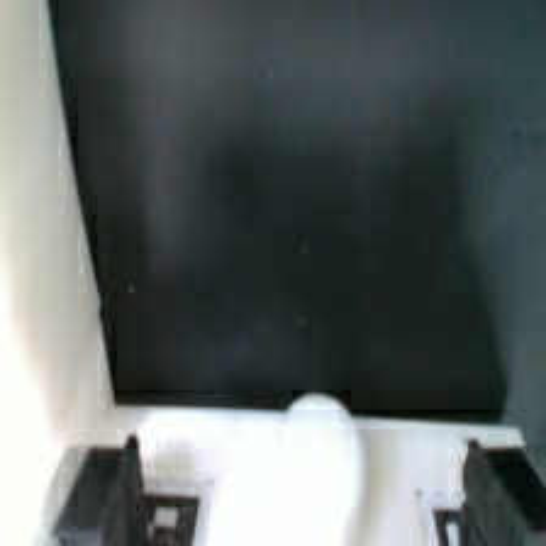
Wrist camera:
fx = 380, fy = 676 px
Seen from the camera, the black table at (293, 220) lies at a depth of 9.2 centimeters.
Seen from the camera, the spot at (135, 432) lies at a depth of 9.4 centimeters.
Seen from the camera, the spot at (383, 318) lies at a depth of 10.0 centimeters.
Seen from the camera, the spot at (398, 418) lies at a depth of 10.2 centimeters.
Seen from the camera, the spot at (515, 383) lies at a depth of 10.5 centimeters.
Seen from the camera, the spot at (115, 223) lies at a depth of 9.4 centimeters.
